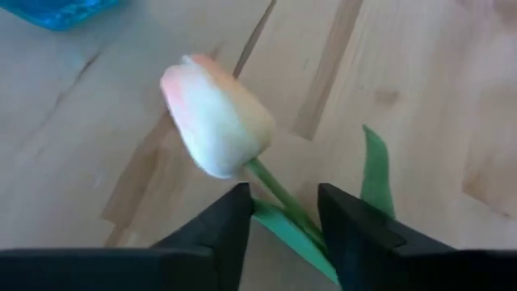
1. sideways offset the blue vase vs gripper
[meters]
left 0.080 meters
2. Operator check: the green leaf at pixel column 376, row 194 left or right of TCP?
right
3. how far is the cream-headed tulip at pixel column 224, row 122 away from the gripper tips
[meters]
0.046 meters
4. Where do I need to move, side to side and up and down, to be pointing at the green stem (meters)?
right 0.003 meters, down 0.001 meters
